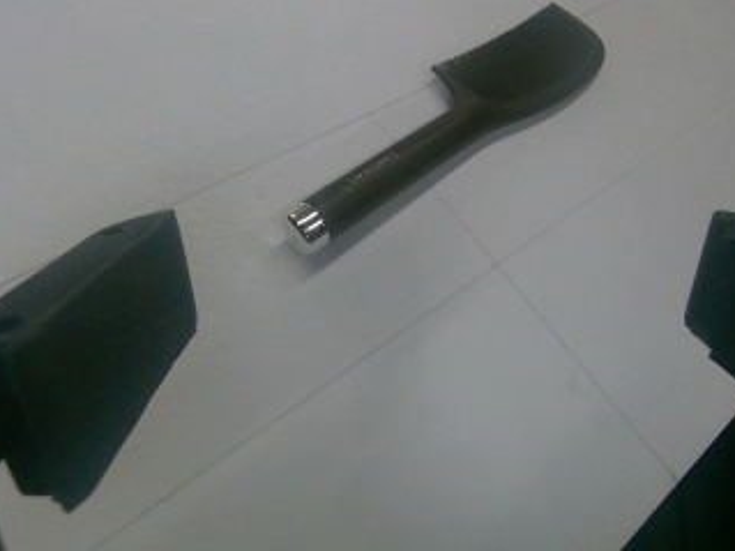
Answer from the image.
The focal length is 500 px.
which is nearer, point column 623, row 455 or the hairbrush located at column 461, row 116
Point column 623, row 455.
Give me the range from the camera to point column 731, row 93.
11 in.
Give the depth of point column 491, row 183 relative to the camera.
9 in.
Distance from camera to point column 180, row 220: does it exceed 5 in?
Yep.
